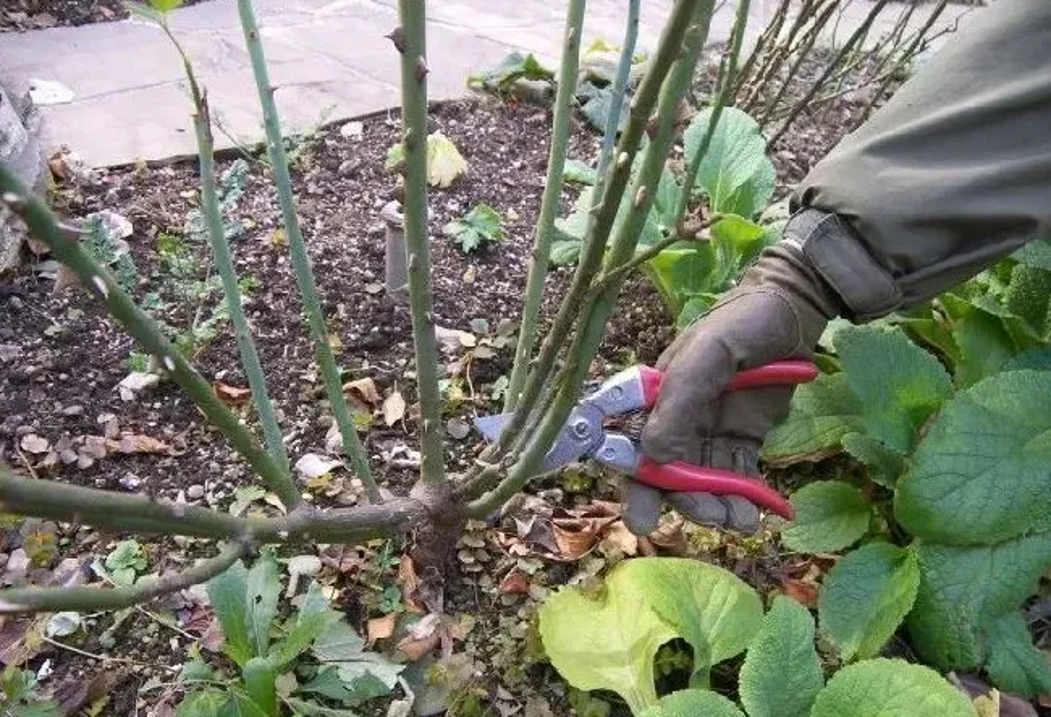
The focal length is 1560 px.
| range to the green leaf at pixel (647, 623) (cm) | 94 |
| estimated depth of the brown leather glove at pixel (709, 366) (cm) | 92 |
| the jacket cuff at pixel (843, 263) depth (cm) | 98 |
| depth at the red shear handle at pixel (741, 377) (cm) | 95 |
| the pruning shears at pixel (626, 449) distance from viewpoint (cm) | 91 |
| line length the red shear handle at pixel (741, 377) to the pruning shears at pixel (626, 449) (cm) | 9 |
